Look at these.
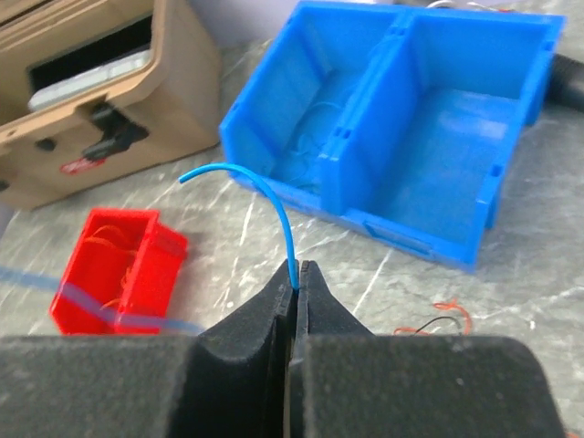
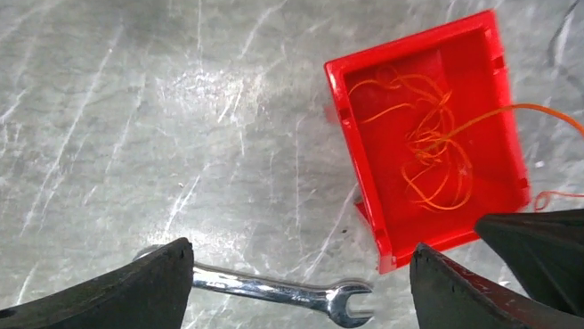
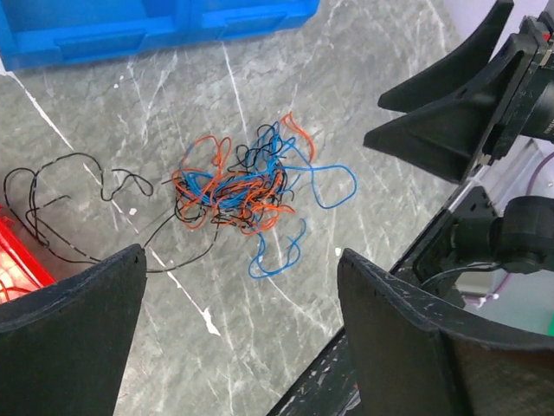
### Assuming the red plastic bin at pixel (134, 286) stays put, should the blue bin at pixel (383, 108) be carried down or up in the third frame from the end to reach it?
down

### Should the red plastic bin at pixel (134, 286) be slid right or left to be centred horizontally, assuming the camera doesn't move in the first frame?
right

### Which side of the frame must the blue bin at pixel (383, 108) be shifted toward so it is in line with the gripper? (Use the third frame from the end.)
left

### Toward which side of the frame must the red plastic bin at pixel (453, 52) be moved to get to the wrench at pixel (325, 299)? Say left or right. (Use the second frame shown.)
left

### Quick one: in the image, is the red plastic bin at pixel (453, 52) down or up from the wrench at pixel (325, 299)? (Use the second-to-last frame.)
up

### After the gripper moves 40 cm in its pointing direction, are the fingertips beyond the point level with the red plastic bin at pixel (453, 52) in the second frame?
yes

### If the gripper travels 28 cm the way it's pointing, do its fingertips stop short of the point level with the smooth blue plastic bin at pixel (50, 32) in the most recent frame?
no

